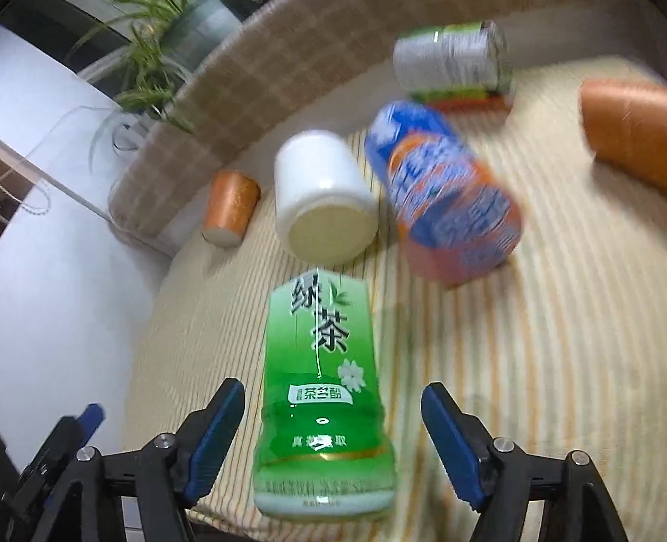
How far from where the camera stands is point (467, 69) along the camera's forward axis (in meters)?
0.180

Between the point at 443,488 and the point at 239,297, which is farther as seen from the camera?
the point at 239,297

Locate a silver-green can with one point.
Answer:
(453, 62)

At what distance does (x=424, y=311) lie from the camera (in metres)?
0.164

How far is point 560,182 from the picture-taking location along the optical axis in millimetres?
144

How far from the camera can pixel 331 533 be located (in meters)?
0.116

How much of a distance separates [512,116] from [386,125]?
0.433 ft

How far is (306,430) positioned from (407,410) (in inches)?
2.62

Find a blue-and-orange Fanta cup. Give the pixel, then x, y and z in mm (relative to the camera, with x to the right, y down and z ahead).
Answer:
[452, 201], at (51, -31, 117)

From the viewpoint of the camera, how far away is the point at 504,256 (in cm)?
14.2

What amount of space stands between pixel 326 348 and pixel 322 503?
63 mm

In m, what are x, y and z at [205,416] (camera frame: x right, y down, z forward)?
(-0.042, 0.047, 0.081)

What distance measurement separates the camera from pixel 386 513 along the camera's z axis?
0.109 metres

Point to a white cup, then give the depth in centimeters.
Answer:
(324, 201), 17.6 centimeters

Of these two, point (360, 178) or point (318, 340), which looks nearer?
point (318, 340)

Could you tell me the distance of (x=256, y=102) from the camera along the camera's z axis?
0.326 m

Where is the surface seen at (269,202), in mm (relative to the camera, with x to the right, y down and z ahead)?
(-84, -91, 376)

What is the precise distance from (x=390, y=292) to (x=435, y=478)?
0.115 metres

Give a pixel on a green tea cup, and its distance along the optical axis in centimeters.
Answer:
[322, 393], 10.6 centimeters

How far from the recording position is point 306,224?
0.612 feet

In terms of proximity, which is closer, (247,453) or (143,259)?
(247,453)
